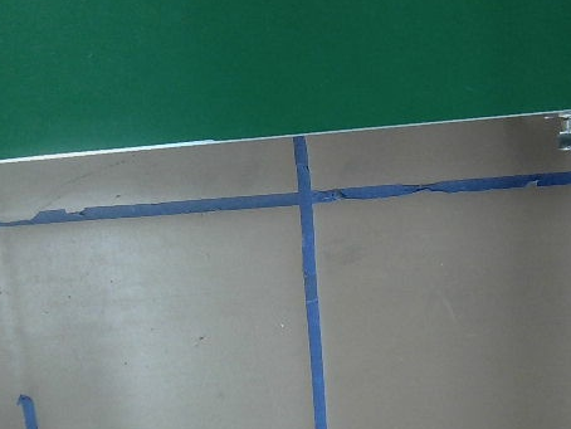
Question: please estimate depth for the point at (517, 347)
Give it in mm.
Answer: Approximately 476 mm

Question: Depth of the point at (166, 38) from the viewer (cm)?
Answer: Approximately 38.2 cm

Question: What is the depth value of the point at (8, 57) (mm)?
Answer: Approximately 387 mm

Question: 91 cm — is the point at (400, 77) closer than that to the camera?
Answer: Yep

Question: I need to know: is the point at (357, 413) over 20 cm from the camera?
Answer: Yep

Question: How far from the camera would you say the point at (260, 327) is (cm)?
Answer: Approximately 48.1 cm

